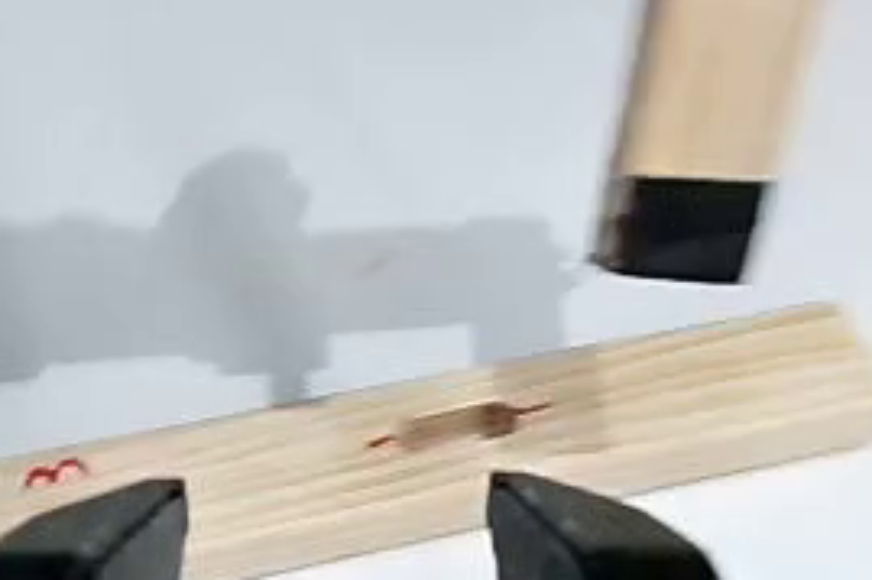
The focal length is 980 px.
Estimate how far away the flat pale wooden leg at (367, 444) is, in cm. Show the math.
Real span ≈ 3.9 cm
Edges: (357, 389), (388, 548)
Span in pixels = √((388 − 357)² + (548 − 389)²) = 162 px
Distance = focal length × real span / span in pixels = 980 × 3.9 / 162 = 23.6 cm
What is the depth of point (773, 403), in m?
0.239
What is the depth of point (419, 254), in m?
0.301
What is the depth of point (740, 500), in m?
0.242
